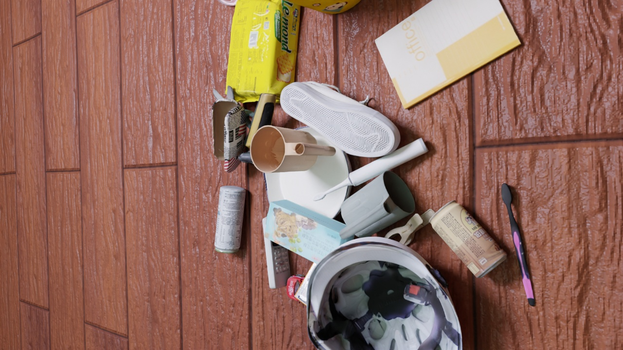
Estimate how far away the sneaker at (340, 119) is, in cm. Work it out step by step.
Opposite edges: (282, 90), (396, 149)
Actual span parallel to the image plane ~ 23.4 cm
Span in the image = sqrt((396 - 282)**2 + (149 - 90)**2) = 128 px
Focal length ~ 450 px
Depth = focal length * actual span / span in the image = 450 * 23.4 / 128 = 82.3 cm
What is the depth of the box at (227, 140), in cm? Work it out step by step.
Opposite edges: (229, 99), (229, 172)
Actual span parallel to the image plane ~ 15.3 cm
Span in the image = 172 - 99 = 73 px
Depth = focal length * actual span / span in the image = 450 * 15.3 / 73 = 94.3 cm
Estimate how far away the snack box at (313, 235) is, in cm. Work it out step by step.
Opposite edges: (269, 204), (352, 238)
Actual span parallel to the image plane ~ 16.7 cm
Span in the image = sqrt((352 - 269)**2 + (238 - 204)**2) = 90 px
Depth = focal length * actual span / span in the image = 450 * 16.7 / 90 = 83.5 cm
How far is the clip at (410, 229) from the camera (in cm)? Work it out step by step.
Opposite edges: (388, 238), (431, 209)
Actual span parallel to the image plane ~ 9.0 cm
Span in the image = sqrt((431 - 388)**2 + (238 - 209)**2) = 52 px
Depth = focal length * actual span / span in the image = 450 * 9.0 / 52 = 77.9 cm
